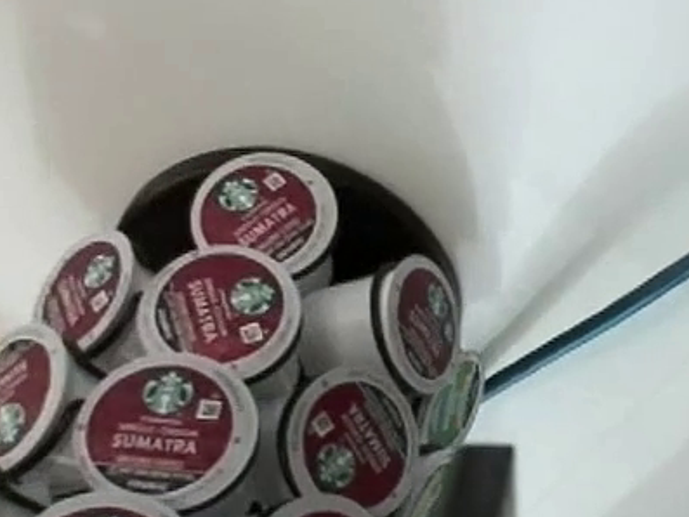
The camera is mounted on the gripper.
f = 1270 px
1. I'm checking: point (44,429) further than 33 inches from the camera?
No
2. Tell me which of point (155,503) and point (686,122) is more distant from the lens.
Point (686,122)
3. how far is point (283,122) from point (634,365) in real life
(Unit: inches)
Around 7.2 inches
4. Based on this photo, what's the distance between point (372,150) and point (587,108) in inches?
Around 3.4 inches
